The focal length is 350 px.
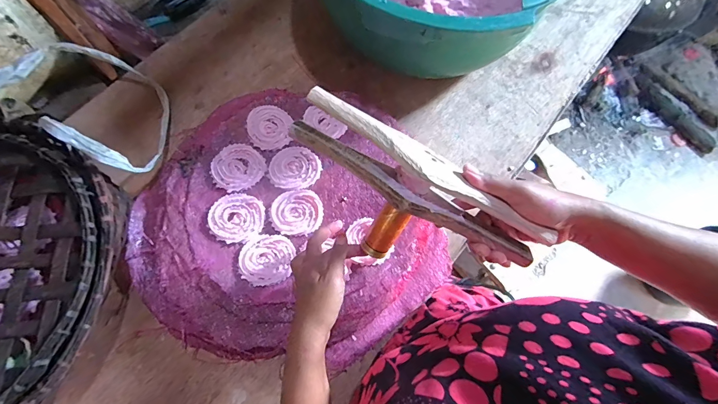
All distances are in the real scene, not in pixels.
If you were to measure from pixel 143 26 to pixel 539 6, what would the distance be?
0.748 metres

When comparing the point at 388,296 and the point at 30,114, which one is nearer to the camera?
the point at 388,296

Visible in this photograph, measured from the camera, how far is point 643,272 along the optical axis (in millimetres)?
349

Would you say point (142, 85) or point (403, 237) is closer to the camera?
point (403, 237)

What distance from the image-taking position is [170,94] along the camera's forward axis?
2.015 ft

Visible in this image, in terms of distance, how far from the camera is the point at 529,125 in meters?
0.598

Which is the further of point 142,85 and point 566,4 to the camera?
point 566,4

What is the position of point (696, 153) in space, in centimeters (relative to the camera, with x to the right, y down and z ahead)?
(155.4, -22.3, 160.9)

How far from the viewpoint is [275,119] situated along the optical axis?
0.563m

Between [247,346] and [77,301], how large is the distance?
0.196m

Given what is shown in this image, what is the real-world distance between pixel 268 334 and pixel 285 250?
112 mm

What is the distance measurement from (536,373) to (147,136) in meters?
0.627

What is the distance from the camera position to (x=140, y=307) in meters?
0.484

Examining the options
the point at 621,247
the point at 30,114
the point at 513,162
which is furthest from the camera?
the point at 30,114

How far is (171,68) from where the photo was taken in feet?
2.063

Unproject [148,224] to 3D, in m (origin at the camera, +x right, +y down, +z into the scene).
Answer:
(-0.310, 0.032, 0.514)

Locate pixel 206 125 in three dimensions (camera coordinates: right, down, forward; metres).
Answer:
(-0.247, -0.124, 0.567)

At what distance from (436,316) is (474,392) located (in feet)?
0.564

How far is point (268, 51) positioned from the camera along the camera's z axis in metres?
0.648

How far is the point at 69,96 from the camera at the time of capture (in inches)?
27.77

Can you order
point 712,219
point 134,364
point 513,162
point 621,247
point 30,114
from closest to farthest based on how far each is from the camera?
point 621,247 → point 134,364 → point 513,162 → point 30,114 → point 712,219

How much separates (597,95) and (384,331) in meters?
1.800

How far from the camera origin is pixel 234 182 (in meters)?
0.531
